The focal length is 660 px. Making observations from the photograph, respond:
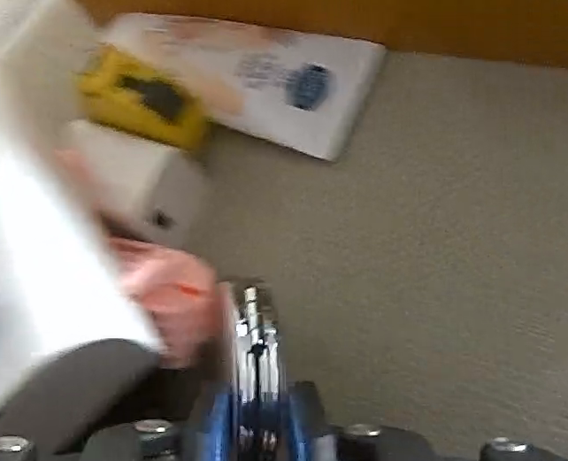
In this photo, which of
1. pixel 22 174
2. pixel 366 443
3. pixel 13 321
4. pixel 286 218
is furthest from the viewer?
pixel 286 218

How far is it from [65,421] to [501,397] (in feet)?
0.41

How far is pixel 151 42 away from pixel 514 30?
144 millimetres

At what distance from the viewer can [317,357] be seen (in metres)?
0.21

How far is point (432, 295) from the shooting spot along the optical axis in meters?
0.21

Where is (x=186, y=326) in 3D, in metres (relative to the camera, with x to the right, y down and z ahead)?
(-0.028, 0.027, 0.187)

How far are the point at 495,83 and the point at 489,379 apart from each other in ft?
0.37

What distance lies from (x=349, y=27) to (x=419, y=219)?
0.278 feet

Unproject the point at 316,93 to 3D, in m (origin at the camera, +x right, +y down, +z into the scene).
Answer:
(0.012, -0.052, 0.247)

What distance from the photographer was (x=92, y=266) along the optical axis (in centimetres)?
17.2

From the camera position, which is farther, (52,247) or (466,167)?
(466,167)

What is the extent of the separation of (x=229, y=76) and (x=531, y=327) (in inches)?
5.81

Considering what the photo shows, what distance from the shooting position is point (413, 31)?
0.791 ft

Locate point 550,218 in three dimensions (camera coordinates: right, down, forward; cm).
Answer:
(8.8, -0.4, 20.5)

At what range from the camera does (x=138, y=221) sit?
23.0cm

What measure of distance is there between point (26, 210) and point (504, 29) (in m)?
0.17

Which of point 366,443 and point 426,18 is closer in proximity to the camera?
point 366,443

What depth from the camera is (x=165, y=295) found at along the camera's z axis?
185mm

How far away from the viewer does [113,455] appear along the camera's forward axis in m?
0.09

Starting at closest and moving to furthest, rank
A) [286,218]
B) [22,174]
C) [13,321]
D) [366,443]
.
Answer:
1. [366,443]
2. [13,321]
3. [22,174]
4. [286,218]

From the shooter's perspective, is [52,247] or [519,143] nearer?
[52,247]

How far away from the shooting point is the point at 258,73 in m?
0.26

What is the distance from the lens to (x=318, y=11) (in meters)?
0.25
